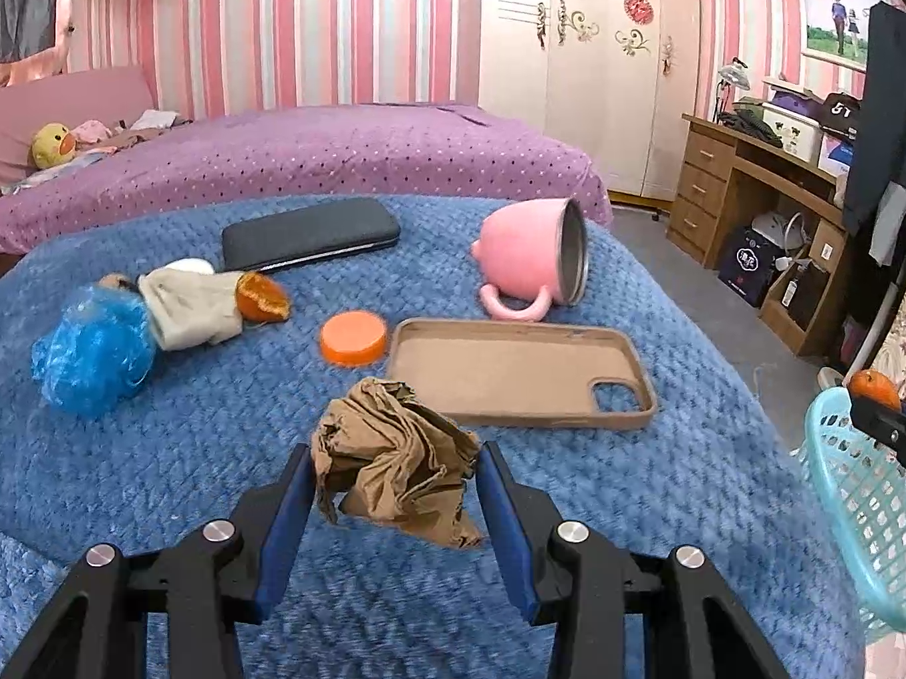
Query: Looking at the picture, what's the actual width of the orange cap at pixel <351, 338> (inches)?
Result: roughly 1.5 in
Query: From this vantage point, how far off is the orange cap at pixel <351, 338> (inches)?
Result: roughly 9.4 in
